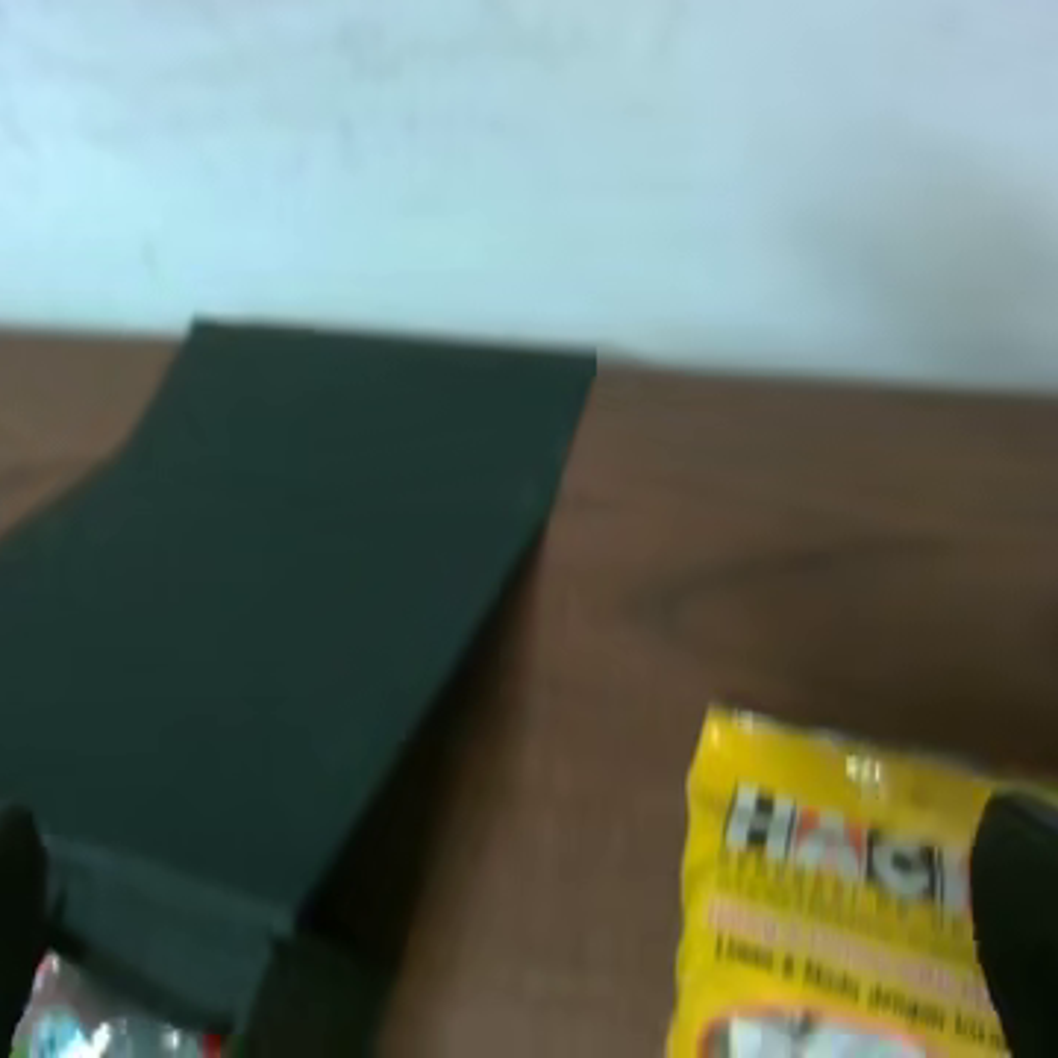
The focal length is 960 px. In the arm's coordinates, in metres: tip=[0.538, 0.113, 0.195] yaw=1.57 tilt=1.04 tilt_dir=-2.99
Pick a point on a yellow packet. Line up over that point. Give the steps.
Yellow packet: at (827, 944)
Spot straight below the gripper: (673, 1055)
Offset right in the image ≈ 0.043 m
Offset up in the image ≈ 0.022 m
Image right, in the arm's axes = (cos(yaw), sin(yaw)) = (cos(1.57), sin(1.57)) = (0.001, 1.000)
Image up, in the arm's axes = (-sin(yaw), cos(yaw)) = (-1.000, 0.001)
Move = offset right × image right + offset up × image up = 0.043 × (0.001, 1.000) + 0.022 × (-1.000, 0.001) = (-0.022, 0.043) m
New position = tip + move = (0.538, 0.113) + (-0.022, 0.043) = (0.516, 0.156) m
Length of the move = √((-0.022)² + 0.043²) = 0.048 m
Lined up before the move (within 0.02 m)? 0.048 ≥ 0.02, so no
